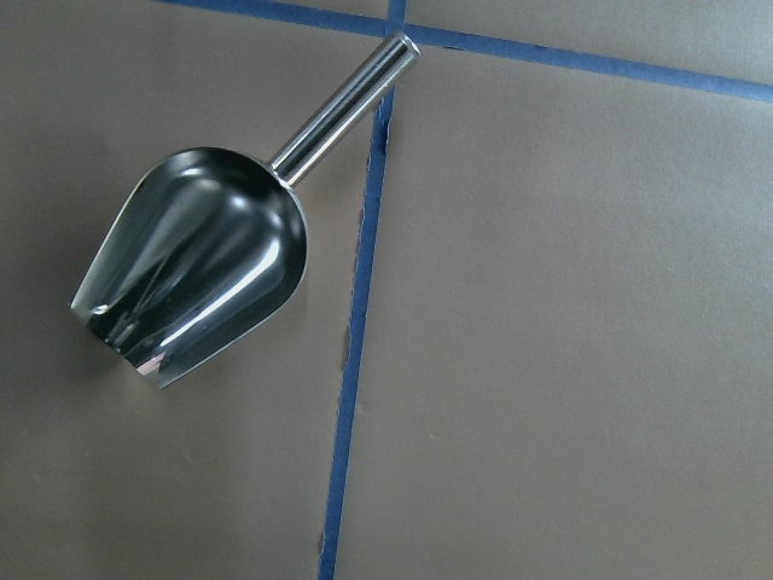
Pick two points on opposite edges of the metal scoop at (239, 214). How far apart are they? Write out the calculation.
Physical size ≈ 23.6 cm
Endpoints: (109, 345), (411, 42)
Size in the image = √((411 - 109)² + (345 - 42)²) = 428 px
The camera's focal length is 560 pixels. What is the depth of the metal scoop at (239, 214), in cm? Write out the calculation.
Distance = focal length · physical size / size in the image = 560 · 23.6 / 428 = 30.9 cm
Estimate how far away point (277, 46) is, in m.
0.32
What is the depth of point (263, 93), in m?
0.32
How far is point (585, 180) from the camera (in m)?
0.35
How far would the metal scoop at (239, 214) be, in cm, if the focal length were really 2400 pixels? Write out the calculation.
Distance = focal length · physical size / size in the image = 2400 · 23.6 / 428 = 132.3 cm
